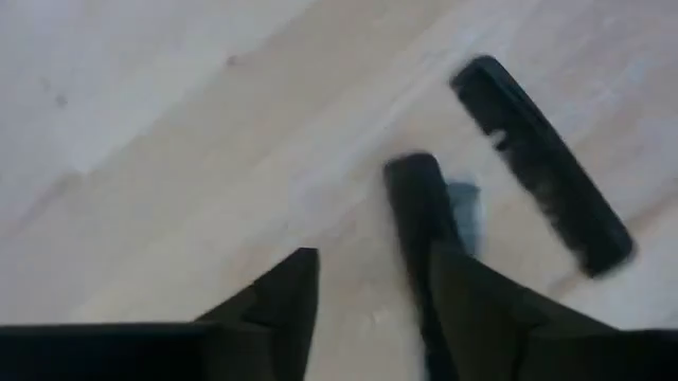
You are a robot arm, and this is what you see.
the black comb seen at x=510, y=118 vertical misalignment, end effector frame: 32 mm up
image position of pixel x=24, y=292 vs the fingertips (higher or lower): lower
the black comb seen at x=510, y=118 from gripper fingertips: 116 mm
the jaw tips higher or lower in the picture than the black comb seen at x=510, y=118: lower
